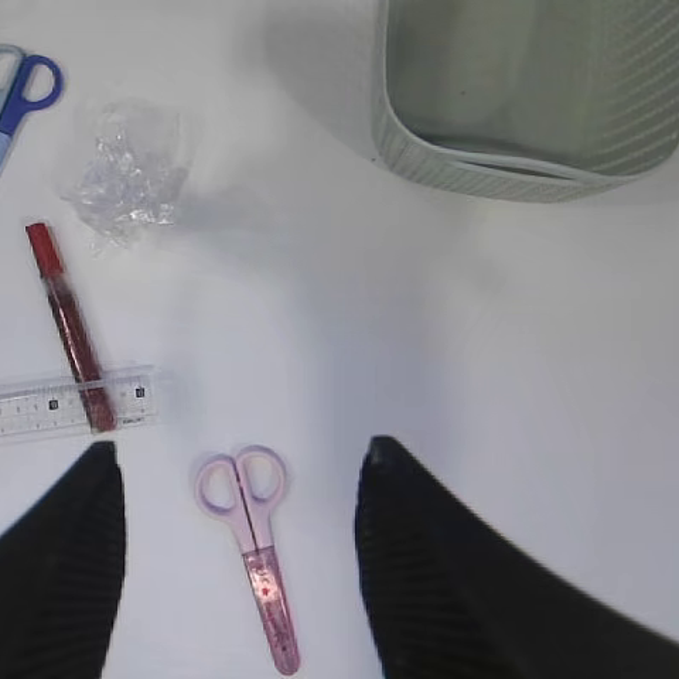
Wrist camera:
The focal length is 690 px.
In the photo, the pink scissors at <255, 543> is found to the right of the gripper.
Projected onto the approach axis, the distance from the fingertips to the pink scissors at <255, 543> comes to 20 centimetres.
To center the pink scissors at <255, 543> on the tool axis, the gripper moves 1 centimetre right and 21 centimetres down.
